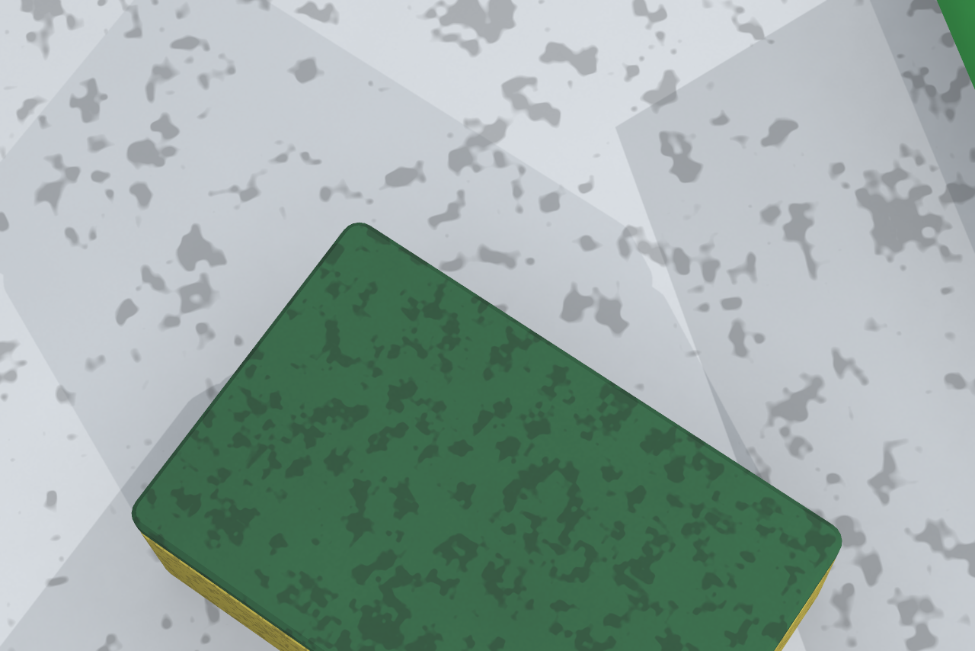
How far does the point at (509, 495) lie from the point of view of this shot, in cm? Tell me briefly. The depth of the point at (509, 495) is 41.4 centimeters.
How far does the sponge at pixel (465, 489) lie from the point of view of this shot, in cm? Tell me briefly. The depth of the sponge at pixel (465, 489) is 41.4 centimeters.
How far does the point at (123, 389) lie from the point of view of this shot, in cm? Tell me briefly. The depth of the point at (123, 389) is 46.3 centimeters.
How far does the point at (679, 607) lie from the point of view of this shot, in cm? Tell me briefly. The depth of the point at (679, 607) is 40.6 centimeters.
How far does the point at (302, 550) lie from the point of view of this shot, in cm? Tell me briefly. The depth of the point at (302, 550) is 41.1 centimeters.
